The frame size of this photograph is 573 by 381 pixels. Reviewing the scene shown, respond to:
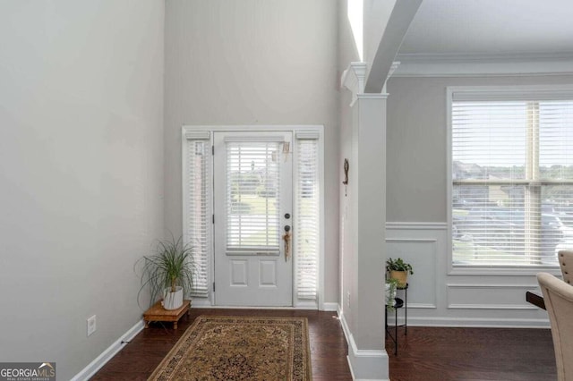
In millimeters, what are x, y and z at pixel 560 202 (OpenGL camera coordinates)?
(2865, -127, -2932)

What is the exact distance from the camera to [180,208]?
3.32 metres

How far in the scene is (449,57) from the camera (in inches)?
112

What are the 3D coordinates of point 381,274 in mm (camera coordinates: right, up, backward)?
(711, -625, -2088)

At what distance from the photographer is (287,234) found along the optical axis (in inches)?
127

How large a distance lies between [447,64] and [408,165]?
109cm

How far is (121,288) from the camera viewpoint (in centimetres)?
254

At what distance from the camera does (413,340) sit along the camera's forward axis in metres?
2.64

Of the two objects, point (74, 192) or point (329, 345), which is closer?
point (74, 192)

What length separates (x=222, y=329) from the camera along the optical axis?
9.06 ft

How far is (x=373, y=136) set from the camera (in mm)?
2049

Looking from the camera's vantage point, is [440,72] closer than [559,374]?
No

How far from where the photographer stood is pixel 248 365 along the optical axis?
2.20 metres

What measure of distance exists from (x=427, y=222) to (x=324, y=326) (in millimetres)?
1522

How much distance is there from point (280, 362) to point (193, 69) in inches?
125

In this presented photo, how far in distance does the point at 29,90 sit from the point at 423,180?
327cm

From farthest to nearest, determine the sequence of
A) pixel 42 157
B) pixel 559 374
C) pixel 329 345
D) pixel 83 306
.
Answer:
pixel 329 345 → pixel 83 306 → pixel 42 157 → pixel 559 374

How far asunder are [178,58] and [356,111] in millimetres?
2358

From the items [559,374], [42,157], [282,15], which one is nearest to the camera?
[559,374]

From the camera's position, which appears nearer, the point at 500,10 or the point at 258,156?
the point at 500,10

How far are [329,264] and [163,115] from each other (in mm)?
2606

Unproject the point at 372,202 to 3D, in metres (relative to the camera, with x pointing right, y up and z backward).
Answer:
(0.63, -0.09, -2.06)

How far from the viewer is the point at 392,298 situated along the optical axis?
8.18 ft
